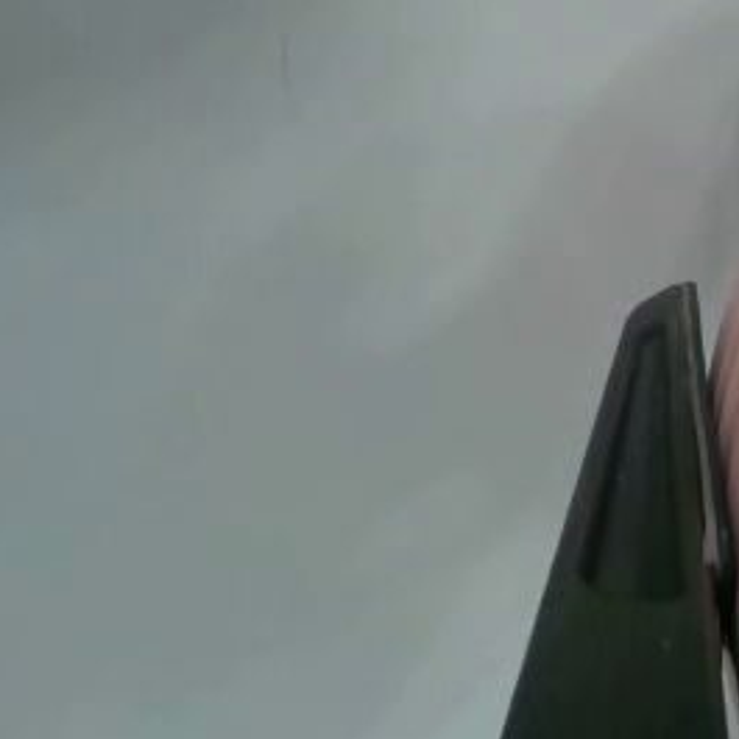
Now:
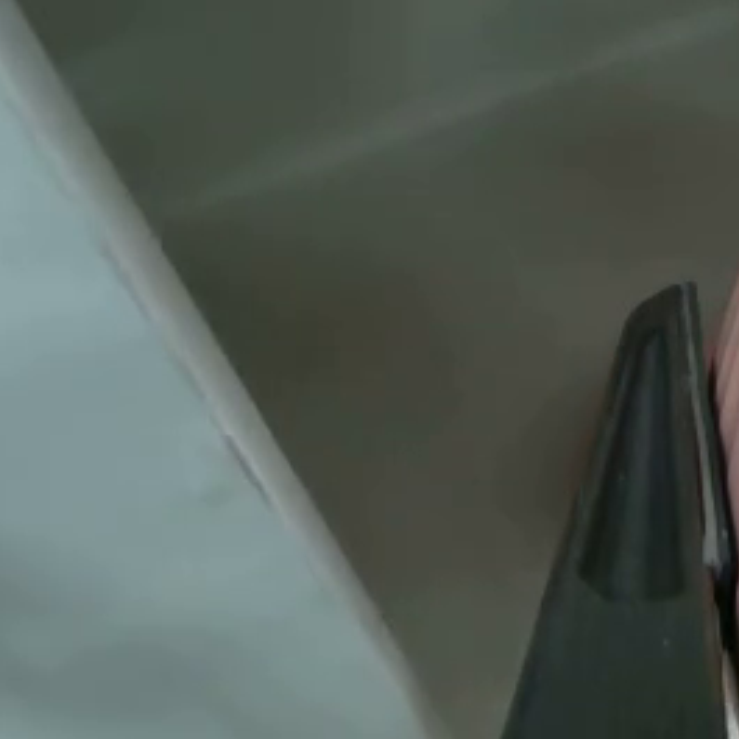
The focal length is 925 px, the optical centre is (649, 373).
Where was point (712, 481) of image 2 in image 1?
on the gripper
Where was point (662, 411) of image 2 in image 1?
on the gripper
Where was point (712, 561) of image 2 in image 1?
on the gripper
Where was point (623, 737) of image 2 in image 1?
on the gripper
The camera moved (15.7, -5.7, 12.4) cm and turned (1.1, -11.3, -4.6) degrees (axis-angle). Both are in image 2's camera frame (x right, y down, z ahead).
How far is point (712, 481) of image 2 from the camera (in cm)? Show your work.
In image 1: it moves with the camera, so can't triangulate
Depth ≈ 8.7 cm
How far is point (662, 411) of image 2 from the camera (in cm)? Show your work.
In image 1: it moves with the camera, so can't triangulate
Depth ≈ 9.3 cm
